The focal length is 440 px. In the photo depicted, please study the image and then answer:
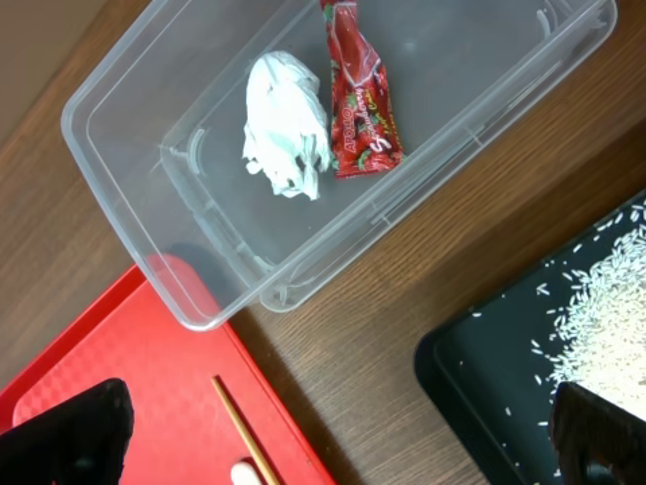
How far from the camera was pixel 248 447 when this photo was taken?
0.358 metres

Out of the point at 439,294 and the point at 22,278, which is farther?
the point at 22,278

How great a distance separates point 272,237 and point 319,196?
0.052 meters

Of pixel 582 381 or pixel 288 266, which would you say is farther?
pixel 582 381

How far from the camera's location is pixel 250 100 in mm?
323

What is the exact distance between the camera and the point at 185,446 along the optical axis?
1.253 ft

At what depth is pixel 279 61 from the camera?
0.314 meters

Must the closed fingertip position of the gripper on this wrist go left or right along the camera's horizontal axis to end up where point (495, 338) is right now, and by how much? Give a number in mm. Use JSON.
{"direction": "right", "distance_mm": 116}

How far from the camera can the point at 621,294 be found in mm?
270

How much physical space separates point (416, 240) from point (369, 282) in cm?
4.7

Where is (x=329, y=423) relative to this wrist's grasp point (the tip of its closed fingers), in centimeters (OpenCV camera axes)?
(0.1, 10.7, 24.6)

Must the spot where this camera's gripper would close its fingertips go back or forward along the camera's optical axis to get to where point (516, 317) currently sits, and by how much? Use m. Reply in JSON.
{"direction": "forward", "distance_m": 0.197}

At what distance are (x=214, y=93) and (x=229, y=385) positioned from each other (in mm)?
243

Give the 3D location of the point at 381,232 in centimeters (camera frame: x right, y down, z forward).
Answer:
(4.4, -0.8, 32.5)

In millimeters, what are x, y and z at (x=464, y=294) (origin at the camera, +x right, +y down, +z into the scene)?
(101, 37, 306)

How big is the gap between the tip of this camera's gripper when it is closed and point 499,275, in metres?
0.236

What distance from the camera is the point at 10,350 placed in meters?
0.459

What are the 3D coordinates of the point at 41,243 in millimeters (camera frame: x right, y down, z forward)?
(-281, 1, 445)

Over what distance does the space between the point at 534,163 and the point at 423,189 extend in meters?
0.077

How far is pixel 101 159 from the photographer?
296 mm

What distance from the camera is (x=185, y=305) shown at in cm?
26.1

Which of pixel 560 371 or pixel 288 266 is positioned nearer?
pixel 288 266

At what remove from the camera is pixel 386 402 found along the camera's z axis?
325 mm

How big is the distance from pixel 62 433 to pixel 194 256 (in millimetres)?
302

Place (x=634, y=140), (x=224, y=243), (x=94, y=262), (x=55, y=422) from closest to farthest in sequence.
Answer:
(x=55, y=422) < (x=634, y=140) < (x=224, y=243) < (x=94, y=262)

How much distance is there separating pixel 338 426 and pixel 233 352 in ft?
0.341

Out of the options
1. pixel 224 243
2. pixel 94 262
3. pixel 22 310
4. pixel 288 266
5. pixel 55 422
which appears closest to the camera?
pixel 55 422
